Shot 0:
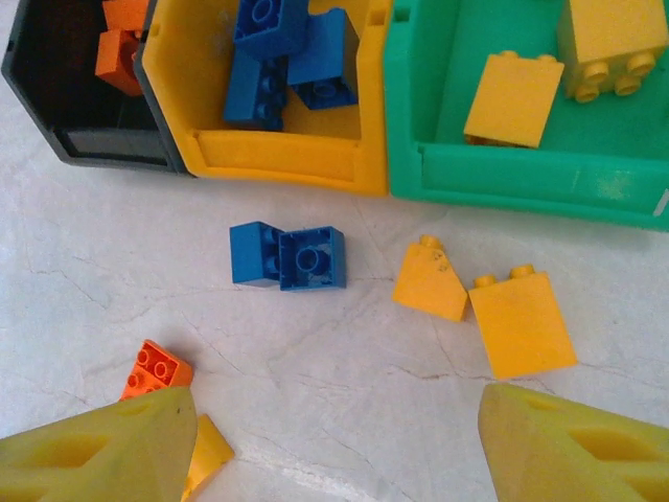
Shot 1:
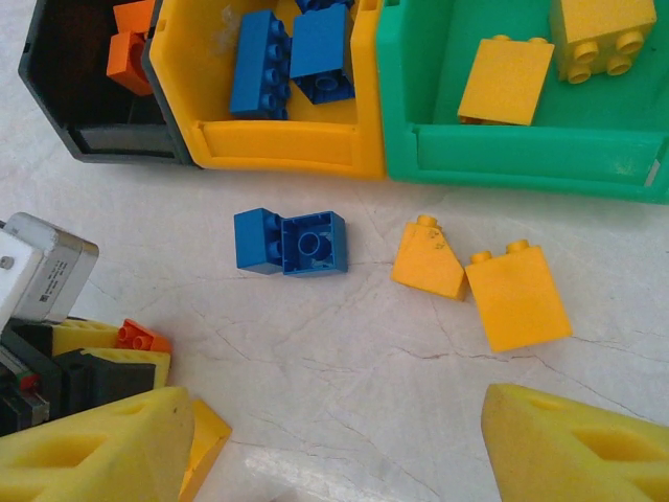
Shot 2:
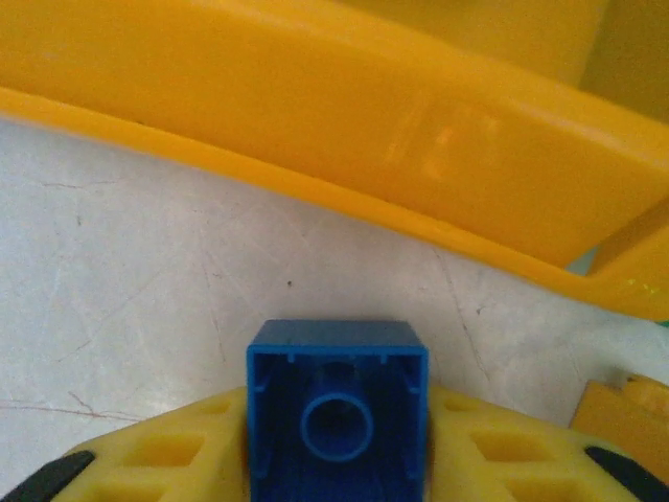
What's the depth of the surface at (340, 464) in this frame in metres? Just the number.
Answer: 0.085
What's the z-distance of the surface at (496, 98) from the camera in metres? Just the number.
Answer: 0.043
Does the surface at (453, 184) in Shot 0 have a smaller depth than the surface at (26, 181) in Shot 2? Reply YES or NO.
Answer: NO.
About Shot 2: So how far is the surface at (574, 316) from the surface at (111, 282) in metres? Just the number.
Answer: 0.106
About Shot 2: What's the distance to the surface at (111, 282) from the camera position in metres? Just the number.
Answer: 0.094
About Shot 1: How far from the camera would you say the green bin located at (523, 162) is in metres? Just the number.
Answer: 0.170
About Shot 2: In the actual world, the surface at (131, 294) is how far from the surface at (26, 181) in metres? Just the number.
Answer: 0.034
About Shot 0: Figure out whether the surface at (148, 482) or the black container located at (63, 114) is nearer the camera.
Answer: surface at (148, 482)
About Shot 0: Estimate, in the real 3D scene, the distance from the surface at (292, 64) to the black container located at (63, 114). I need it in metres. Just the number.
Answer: 0.170
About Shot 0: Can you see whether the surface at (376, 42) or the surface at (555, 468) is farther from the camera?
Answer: surface at (376, 42)
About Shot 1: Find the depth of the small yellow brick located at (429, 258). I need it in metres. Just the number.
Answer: 0.187
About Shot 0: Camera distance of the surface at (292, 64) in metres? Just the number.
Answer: 0.219
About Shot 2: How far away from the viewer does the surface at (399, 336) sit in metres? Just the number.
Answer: 0.079
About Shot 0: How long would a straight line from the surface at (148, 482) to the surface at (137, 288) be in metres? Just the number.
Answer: 0.239
